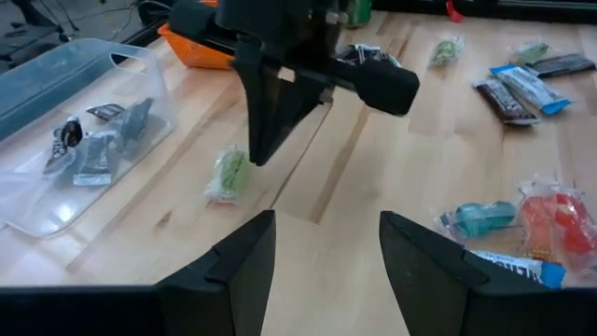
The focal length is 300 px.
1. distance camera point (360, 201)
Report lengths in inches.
10.0 in
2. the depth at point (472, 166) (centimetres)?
26.9 cm
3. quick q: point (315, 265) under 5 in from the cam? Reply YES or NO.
NO
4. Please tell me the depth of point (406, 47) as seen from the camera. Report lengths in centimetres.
42.5 cm
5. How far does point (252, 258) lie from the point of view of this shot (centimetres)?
7.2 cm
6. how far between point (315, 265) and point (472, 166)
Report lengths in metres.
0.168 m
